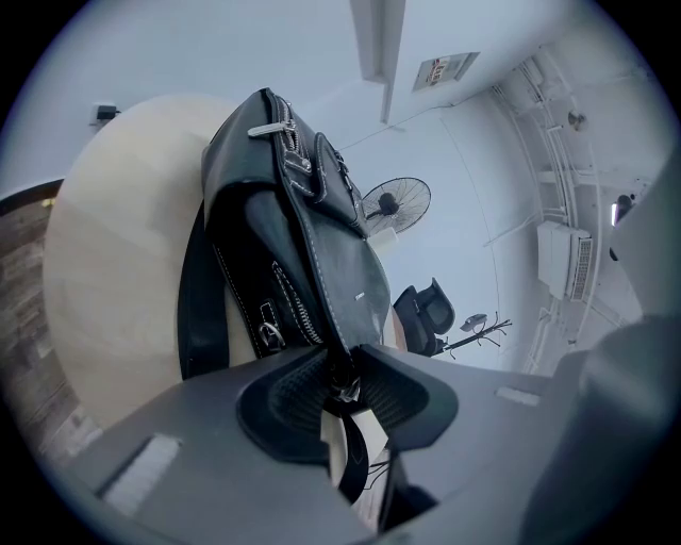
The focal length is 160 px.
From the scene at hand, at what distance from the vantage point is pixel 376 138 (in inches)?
50.35

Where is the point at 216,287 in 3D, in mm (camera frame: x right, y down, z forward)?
(-103, 14, 114)

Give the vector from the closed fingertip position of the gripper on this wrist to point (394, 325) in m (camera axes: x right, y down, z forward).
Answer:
(0.178, 0.133, 0.415)

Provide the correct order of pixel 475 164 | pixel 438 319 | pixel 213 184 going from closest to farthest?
pixel 213 184
pixel 438 319
pixel 475 164

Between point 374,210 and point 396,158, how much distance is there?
602 mm

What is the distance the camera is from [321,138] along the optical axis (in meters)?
0.124

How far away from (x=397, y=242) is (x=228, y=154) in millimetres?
472

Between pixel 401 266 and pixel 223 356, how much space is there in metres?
1.839

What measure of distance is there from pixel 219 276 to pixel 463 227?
6.910 feet

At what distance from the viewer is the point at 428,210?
1498 mm

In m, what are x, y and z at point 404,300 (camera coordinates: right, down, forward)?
(0.403, 0.184, 0.957)

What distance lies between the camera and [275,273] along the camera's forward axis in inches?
3.84

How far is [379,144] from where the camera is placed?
1.299 metres

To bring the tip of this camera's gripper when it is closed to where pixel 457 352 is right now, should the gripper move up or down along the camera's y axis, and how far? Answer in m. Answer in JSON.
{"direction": "down", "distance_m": 0.926}

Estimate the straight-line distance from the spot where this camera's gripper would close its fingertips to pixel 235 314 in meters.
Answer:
0.097

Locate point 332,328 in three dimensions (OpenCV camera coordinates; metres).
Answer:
(-0.005, 0.035, 0.096)

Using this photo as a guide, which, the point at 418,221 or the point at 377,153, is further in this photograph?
the point at 418,221

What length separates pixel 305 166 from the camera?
11.0cm

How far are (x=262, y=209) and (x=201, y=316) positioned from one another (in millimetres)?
91

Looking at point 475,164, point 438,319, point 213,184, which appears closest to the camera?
point 213,184

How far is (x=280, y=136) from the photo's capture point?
0.093 meters

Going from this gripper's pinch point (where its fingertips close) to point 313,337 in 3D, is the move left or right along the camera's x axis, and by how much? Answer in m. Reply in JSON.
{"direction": "left", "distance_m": 0.025}

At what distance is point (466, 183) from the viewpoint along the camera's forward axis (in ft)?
4.394

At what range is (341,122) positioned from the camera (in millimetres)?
1007

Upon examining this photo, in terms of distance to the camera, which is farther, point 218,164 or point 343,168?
point 343,168

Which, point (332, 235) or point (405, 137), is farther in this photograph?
point (405, 137)

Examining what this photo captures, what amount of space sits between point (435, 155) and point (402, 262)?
119.7 centimetres
